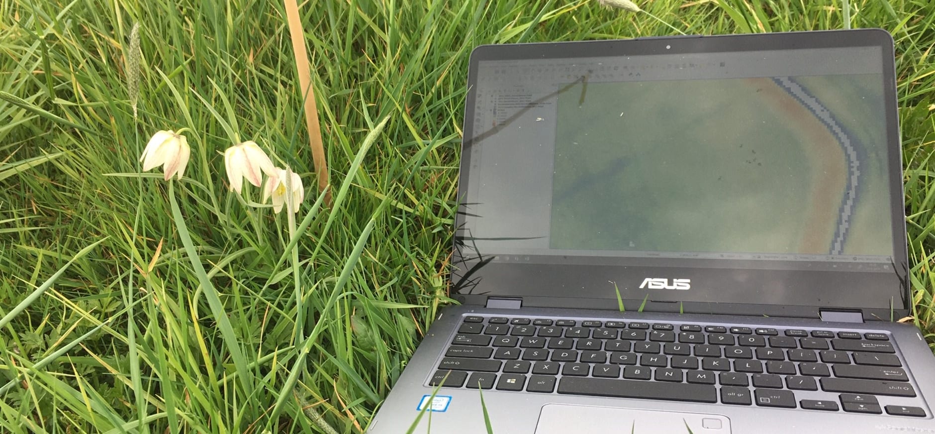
> The laptop keyboard or the keyboard key @ 638,390: which one's larger?
A. the laptop keyboard
B. the keyboard key
A
> quick check: the laptop screen or the keyboard key @ 638,390 closer to cam?
A. the keyboard key
B. the laptop screen
A
> Which is the bigger of the two objects in reality, the enter key @ 871,372 or the screen bezel?
A. the enter key
B. the screen bezel
B
> How long is it, the shift key @ 469,365?
A. 3.0 inches
B. 0.4 inches
C. 1.5 inches
D. 0.8 inches
C
